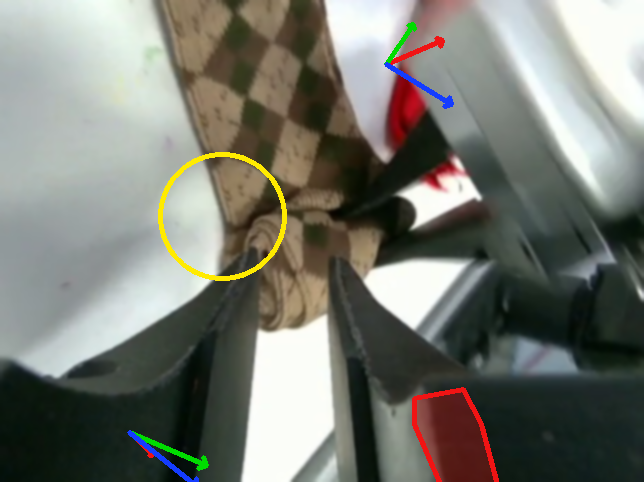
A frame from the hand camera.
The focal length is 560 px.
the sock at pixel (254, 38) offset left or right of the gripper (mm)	19 left
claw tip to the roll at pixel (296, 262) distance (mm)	60
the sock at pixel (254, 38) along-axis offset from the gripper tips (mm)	100
